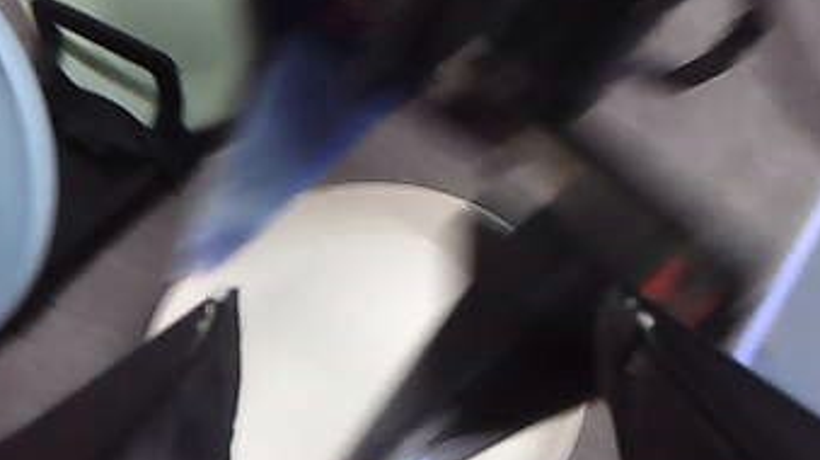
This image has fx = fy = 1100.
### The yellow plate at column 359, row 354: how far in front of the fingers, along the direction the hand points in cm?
33.7 cm

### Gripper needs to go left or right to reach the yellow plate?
left

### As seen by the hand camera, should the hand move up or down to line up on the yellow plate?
down

